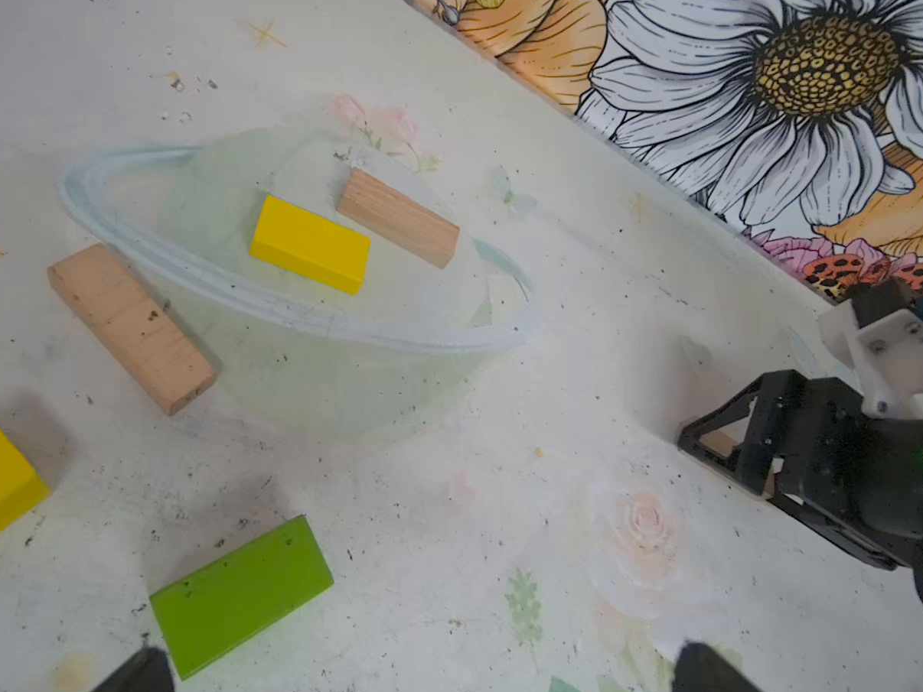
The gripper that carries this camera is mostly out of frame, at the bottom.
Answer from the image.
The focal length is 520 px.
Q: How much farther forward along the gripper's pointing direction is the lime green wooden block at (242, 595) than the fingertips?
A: 0.078 meters along the approach axis.
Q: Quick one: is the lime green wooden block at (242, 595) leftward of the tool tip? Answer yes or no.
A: yes
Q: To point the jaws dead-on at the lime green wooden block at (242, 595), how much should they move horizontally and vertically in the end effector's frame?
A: It's 0.066 meters to the left and 0.064 meters down.
